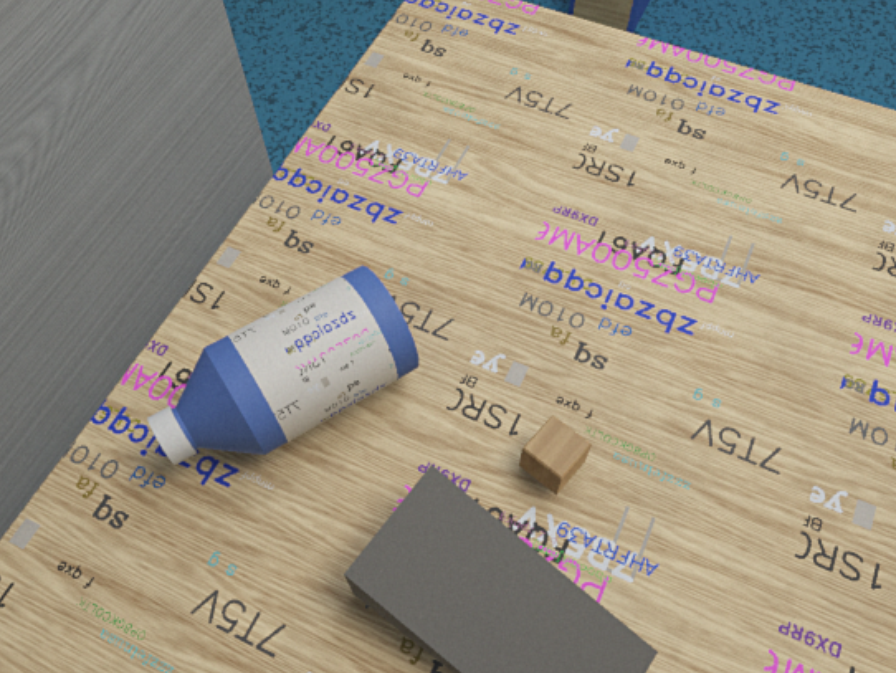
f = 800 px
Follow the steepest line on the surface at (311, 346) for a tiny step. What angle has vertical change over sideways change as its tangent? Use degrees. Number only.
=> 20
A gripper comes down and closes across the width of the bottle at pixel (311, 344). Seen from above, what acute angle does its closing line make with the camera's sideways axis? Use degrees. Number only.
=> 58
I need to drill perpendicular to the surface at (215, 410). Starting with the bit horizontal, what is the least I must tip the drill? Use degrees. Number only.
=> 44
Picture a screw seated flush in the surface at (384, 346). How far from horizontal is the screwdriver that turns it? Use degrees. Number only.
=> 38
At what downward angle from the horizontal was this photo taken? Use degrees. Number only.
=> 59
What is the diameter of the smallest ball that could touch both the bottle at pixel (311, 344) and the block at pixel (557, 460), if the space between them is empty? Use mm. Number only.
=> 77
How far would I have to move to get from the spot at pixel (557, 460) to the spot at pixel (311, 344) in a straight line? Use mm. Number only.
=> 148
